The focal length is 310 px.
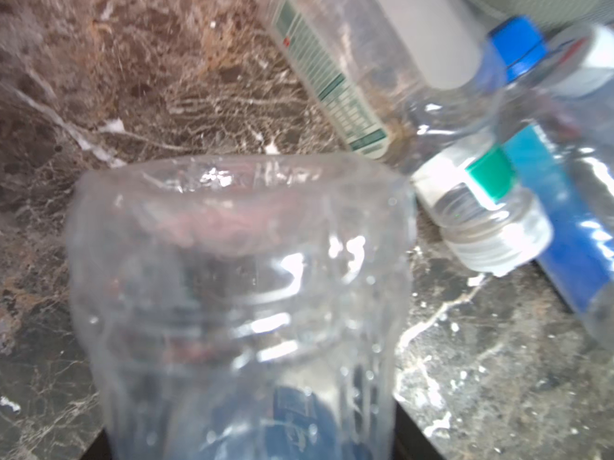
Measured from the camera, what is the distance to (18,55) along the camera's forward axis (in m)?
0.12

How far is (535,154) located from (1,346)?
11.79 inches

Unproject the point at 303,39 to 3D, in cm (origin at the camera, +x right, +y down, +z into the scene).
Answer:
(-0.2, -7.7, 13.0)

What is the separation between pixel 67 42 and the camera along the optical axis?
0.13 metres

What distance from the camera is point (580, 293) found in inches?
7.91

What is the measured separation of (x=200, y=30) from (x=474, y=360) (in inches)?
8.92

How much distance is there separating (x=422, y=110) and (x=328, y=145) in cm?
5.5

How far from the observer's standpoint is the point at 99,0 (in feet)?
0.44

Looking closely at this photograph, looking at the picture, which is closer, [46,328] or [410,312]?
[46,328]

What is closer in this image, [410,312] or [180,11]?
[180,11]

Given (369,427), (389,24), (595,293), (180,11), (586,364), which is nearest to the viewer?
(369,427)

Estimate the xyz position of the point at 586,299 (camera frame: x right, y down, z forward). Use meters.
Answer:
(0.150, 0.034, 0.202)

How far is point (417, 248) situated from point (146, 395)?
0.15 meters

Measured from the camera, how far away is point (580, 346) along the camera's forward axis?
223 mm

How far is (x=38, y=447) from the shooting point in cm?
13.0

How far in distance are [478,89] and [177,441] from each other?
150mm

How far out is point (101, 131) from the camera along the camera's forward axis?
5.37 inches

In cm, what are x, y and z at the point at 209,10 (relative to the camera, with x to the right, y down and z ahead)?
(-5.2, -10.9, 15.2)

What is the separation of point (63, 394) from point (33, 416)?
0.047 ft

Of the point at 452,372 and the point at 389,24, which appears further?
the point at 452,372

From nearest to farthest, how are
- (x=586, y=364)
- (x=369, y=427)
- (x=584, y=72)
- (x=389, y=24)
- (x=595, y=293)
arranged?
1. (x=369, y=427)
2. (x=389, y=24)
3. (x=584, y=72)
4. (x=595, y=293)
5. (x=586, y=364)

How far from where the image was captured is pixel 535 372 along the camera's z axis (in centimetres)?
21.3

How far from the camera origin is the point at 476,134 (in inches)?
5.45
